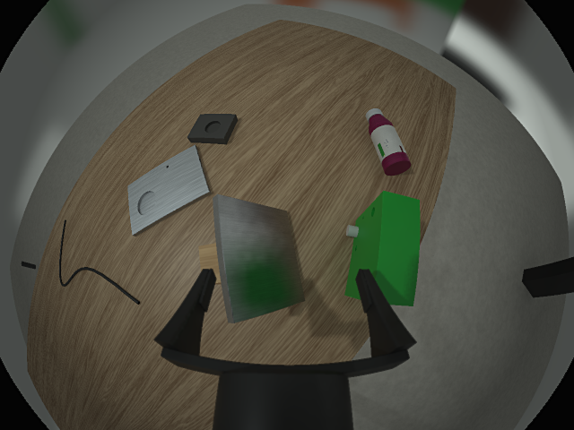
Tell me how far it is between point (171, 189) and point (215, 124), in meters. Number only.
0.13
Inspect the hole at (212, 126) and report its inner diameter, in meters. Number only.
0.03
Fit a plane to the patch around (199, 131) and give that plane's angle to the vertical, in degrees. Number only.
90
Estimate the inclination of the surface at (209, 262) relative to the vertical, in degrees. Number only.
90
